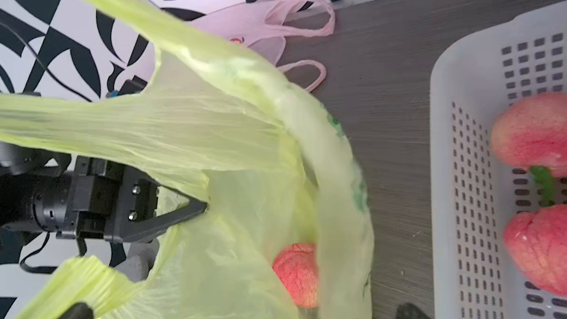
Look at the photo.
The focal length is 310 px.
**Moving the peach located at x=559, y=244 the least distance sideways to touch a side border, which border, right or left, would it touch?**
Right

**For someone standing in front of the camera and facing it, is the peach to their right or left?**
Left

